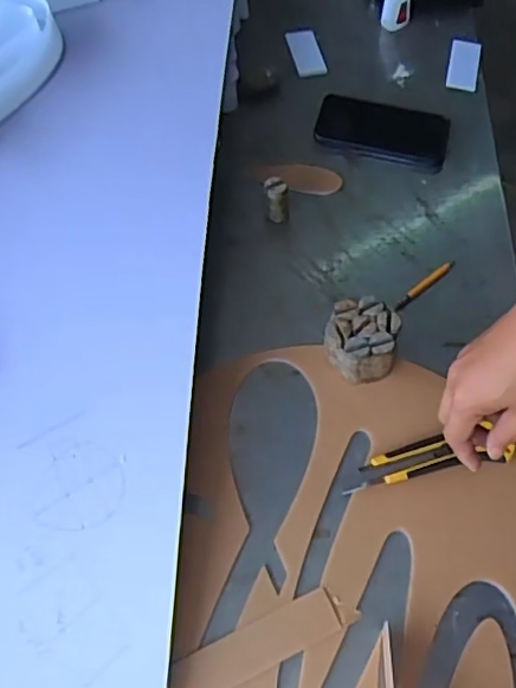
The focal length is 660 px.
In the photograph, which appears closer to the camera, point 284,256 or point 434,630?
point 434,630

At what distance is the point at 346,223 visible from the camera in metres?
0.763

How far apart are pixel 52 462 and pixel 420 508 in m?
0.327

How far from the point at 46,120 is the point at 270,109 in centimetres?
25.5

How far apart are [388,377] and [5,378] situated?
36.1 cm

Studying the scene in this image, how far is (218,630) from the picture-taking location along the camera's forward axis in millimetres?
564

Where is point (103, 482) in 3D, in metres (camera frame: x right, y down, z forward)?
(-0.127, 0.119, 0.594)

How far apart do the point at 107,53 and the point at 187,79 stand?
96mm

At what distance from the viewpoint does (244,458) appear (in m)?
0.639

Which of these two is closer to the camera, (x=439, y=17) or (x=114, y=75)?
(x=114, y=75)

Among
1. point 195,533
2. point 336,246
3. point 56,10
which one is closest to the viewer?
point 195,533

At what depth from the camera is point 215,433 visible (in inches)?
25.66

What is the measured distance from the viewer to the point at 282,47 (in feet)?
2.894

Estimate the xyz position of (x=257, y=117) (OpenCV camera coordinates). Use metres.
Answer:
(0.005, -0.277, 0.826)

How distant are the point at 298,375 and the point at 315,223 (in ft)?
0.643

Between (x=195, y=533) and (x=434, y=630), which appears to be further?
(x=195, y=533)

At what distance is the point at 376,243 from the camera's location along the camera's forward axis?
743 millimetres

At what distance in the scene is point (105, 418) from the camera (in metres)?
0.624

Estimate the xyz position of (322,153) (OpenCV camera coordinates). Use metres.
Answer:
(0.083, -0.231, 0.803)

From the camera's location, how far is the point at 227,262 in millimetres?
757

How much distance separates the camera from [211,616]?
1.872 feet

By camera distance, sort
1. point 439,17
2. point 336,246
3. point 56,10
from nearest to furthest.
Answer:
point 336,246 → point 56,10 → point 439,17

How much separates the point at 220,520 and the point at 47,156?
1.448 feet
